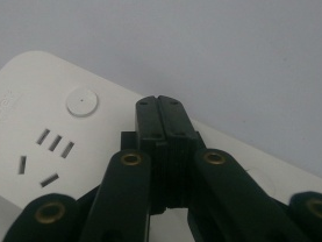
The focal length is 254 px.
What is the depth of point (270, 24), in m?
0.18
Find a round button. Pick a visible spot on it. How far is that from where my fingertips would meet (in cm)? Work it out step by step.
Where the fingertips would meet: pixel (148, 117), depth ≈ 11.2 cm
Round button: pixel (81, 102), depth ≈ 11.7 cm
Ahead = object depth - fingertip depth = 11.7 - 11.2 = 0.5 cm
Right of the fingertips ≈ -3.0 cm
Down from the fingertips ≈ -0.6 cm
Total distance = √(ahead² + right² + down²) = √(0.5² + (-3.0)² + (-0.6)²) = 3.1 cm
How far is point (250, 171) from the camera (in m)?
0.11
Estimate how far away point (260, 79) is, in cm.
16.4
